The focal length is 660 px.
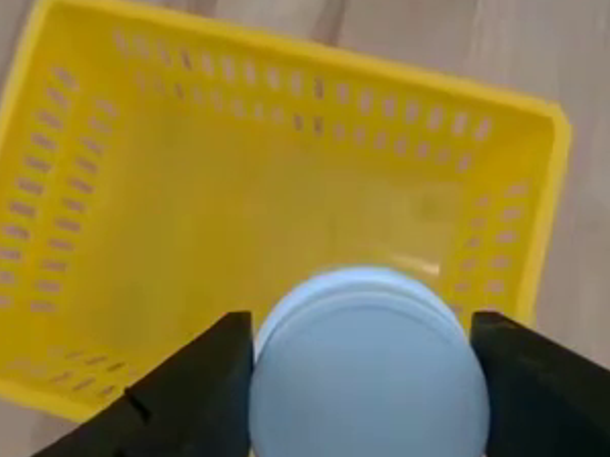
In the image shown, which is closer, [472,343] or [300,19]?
[472,343]

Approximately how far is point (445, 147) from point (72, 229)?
124mm

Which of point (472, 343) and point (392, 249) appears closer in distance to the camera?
point (472, 343)

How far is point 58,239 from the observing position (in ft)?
0.70

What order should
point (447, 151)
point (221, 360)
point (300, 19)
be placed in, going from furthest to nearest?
point (300, 19) > point (447, 151) > point (221, 360)

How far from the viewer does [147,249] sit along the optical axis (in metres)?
0.23

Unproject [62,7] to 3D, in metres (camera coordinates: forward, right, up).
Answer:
(0.187, -0.069, 0.063)

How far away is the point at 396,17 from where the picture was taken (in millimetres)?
242

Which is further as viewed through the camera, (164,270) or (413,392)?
(164,270)

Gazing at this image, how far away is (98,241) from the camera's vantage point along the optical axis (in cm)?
22.9

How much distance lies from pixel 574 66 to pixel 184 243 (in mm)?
151

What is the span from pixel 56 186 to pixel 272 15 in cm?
10.0

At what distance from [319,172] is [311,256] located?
29mm

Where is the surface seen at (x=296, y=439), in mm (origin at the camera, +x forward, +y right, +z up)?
(97, -1, -31)

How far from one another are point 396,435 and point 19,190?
141 mm

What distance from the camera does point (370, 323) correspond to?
97mm

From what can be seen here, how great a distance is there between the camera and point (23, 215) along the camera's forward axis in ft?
0.64

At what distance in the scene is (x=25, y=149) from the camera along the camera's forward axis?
189 millimetres

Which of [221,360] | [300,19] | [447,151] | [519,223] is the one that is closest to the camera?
[221,360]

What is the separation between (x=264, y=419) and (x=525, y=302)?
9.3cm

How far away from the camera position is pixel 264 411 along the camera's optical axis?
0.10m

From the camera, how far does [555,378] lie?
0.261 feet

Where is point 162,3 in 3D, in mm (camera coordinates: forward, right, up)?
(246, -53, 84)
